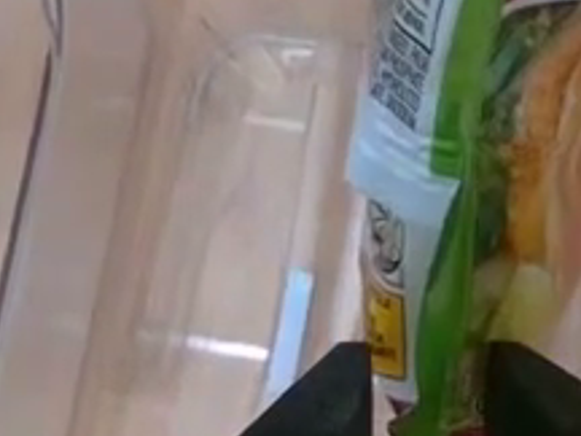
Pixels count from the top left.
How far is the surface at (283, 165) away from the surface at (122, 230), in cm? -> Best guess: 6.6 cm.
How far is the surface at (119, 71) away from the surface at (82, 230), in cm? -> Best guess: 6.3 cm.
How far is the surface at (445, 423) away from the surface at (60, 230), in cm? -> Best guess: 25.6 cm.
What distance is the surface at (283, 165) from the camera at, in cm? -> It's roughly 32.6 cm from the lens.
